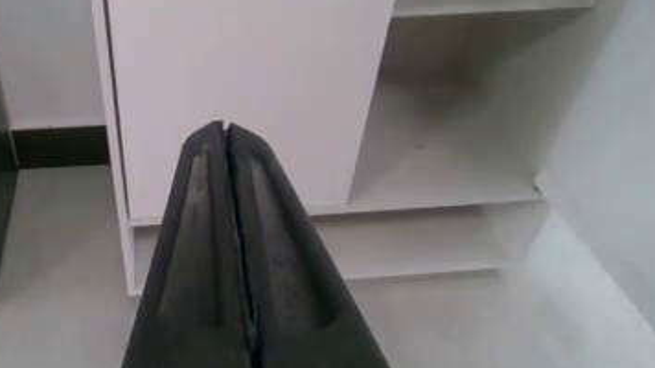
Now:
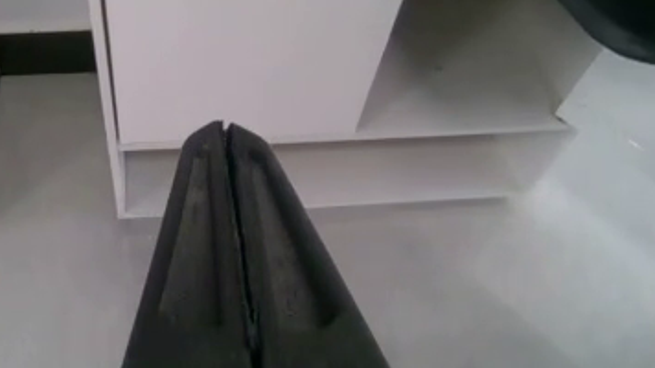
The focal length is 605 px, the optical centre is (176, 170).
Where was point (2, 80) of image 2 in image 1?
[21, 172]
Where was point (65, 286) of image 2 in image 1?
[77, 360]
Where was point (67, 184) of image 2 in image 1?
[80, 265]
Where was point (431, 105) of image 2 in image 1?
[416, 180]
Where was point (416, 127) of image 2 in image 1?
[404, 200]
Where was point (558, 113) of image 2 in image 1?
[535, 183]
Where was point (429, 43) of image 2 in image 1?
[411, 126]
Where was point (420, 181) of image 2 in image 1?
[415, 255]
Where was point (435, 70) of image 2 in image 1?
[418, 150]
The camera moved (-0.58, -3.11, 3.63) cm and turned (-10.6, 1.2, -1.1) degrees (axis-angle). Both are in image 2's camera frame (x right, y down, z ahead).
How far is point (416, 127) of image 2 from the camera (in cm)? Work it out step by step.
Match in image 1: (404, 200)
Lens distortion: small
Without the rotation = (404, 200) rotated by (10.6, -1.2, 1.1) degrees = (392, 92)
Parallax in y = 92 - 127 = -35 px
Pixels from centre = 92 - 170 = -78 px
Depth = (focal length * move down - pixels from centre * move ahead) / parallax = (605 * (-3.11) - (-78) * 3.63) / (-35) = (-1881.55 - (-283.14)) / (-35) = -1598.41 / (-35) = 45.7 cm
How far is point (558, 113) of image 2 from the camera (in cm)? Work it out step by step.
Match in image 1: (535, 183)
Lens distortion: small
Without the rotation = (535, 183) rotated by (10.6, -1.2, 1.1) degrees = (523, 78)
Parallax in x = 523 - 558 = -35 px
Pixels from centre = 523 - 176 = 347 px
Depth = (focal length * move right - pixels from centre * move ahead) / parallax = (605 * (-0.58) - 347 * 3.63) / (-35) = (-350.9 - 1259.61) / (-35) = -1610.51 / (-35) = 46.0 cm
